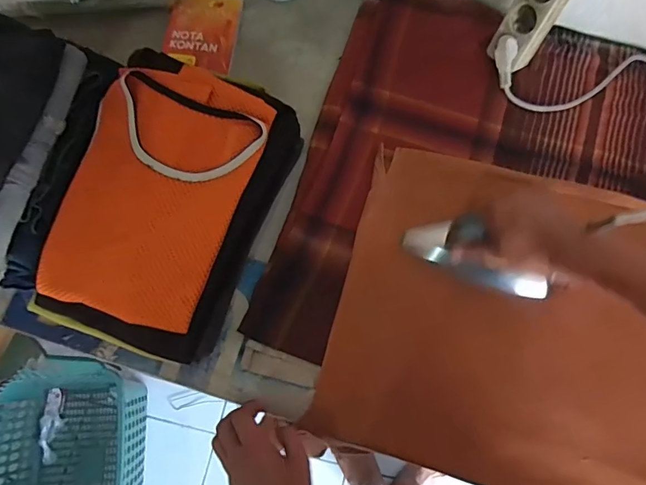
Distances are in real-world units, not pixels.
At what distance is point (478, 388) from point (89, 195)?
526 millimetres

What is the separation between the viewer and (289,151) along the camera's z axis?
24.02 inches

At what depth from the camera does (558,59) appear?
0.668 meters

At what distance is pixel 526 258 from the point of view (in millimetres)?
475

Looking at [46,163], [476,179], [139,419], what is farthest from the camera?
[139,419]

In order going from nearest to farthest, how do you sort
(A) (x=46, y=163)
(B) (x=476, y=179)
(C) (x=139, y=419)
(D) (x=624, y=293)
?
1. (D) (x=624, y=293)
2. (A) (x=46, y=163)
3. (B) (x=476, y=179)
4. (C) (x=139, y=419)

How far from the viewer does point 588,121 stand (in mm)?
642

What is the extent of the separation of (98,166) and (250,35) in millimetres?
329

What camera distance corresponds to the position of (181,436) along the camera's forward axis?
1.312 meters

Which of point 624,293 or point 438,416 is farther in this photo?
point 438,416

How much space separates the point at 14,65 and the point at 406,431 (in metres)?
0.615

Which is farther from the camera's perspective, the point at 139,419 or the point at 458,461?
the point at 139,419

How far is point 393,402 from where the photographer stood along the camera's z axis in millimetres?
561

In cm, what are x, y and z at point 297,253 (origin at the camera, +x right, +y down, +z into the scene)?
(-3.3, 1.5, 59.1)

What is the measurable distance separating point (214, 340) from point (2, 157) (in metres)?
0.302

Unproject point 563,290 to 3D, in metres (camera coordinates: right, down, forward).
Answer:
(0.310, 0.062, 0.556)

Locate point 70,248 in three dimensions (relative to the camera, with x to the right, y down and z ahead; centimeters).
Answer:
(-27.4, 0.6, 49.3)

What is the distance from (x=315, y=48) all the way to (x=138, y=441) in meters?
1.139

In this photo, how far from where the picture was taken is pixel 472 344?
0.580 meters

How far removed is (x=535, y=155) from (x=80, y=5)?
71.8 centimetres

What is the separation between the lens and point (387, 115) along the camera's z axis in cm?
65.0

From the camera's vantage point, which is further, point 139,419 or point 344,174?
point 139,419

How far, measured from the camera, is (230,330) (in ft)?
1.920
